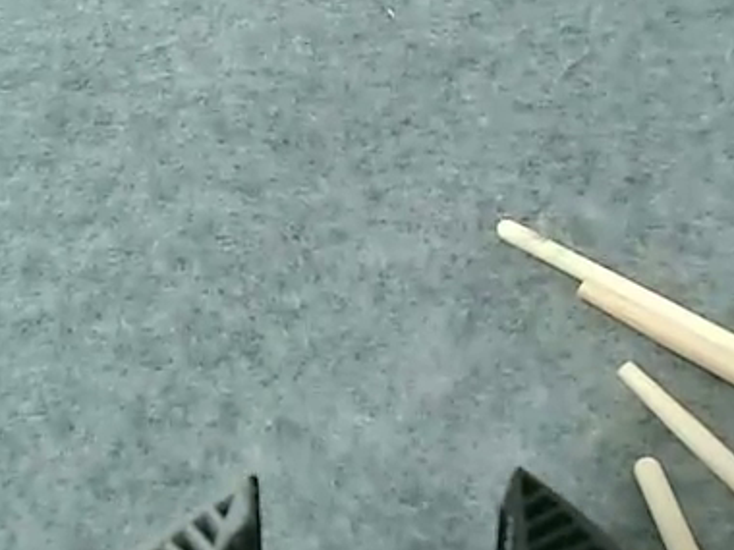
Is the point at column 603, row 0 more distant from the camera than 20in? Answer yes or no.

No

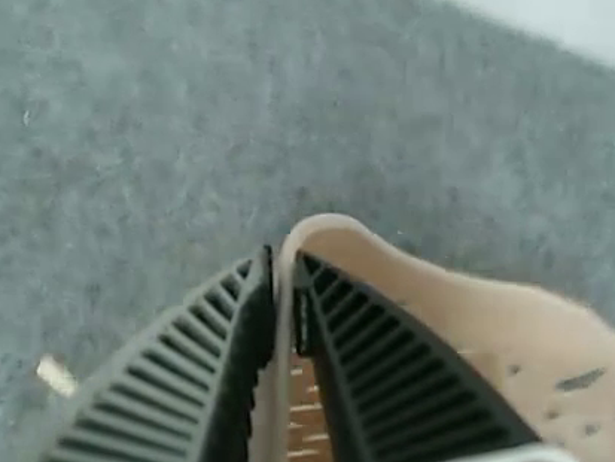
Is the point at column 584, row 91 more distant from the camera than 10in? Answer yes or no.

Yes

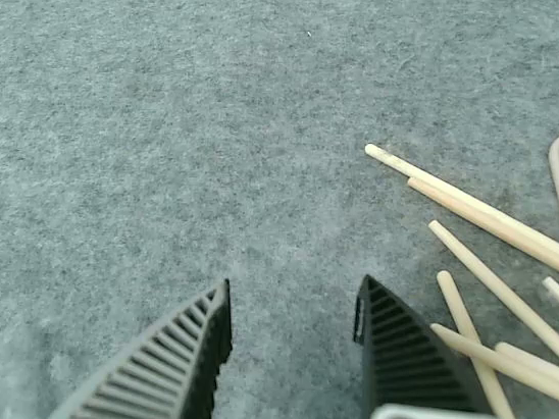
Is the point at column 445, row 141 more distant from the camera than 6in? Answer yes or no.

Yes

